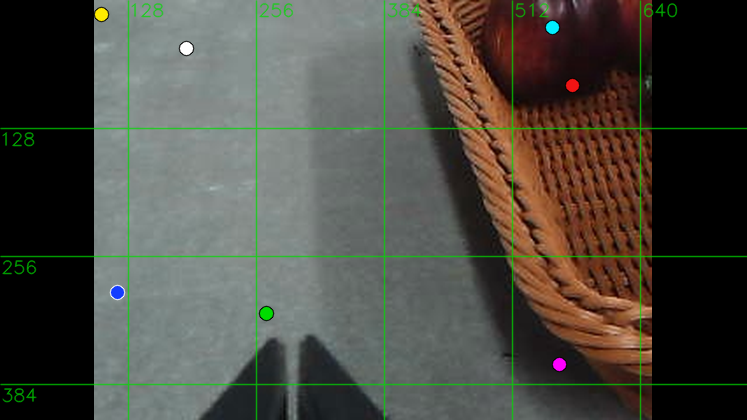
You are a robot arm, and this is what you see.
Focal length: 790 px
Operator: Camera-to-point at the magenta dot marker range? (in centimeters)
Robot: 27.5 cm
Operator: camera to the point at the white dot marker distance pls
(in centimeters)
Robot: 50.6 cm
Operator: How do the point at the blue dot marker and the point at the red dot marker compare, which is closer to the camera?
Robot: the point at the blue dot marker
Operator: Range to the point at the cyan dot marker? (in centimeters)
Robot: 35.7 cm
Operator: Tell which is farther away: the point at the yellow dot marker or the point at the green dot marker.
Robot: the point at the yellow dot marker
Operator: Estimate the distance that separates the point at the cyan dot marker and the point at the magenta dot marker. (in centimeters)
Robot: 15.6 cm
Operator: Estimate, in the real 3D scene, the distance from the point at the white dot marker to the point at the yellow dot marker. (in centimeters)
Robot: 10.9 cm
